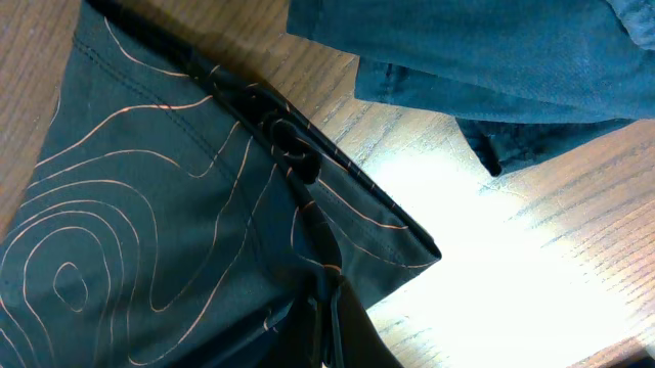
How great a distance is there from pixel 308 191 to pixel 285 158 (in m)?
0.02

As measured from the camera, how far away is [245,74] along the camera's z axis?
5.81 inches

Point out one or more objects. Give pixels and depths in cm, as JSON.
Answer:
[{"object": "patterned cloth", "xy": [154, 235], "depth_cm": 17.6}]

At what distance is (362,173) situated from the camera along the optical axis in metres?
0.17

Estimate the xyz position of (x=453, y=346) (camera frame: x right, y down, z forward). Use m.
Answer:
(0.083, 0.105, 0.212)

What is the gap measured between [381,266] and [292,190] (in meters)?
0.07

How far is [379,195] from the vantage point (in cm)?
16.9

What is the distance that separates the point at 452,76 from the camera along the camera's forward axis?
0.11 meters

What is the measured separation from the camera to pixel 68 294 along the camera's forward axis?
0.20m

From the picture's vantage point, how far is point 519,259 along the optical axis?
0.18m

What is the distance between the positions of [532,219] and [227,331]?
0.18 meters

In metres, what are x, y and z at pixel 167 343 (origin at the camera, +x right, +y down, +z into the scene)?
(-0.094, 0.097, 0.197)

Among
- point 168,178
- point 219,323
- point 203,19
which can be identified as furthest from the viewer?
point 219,323

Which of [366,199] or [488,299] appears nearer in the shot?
[366,199]

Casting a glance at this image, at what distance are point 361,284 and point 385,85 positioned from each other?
0.383 feet

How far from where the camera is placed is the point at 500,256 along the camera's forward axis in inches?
7.20

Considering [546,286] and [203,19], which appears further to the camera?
[546,286]

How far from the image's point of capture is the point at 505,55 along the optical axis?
0.334ft
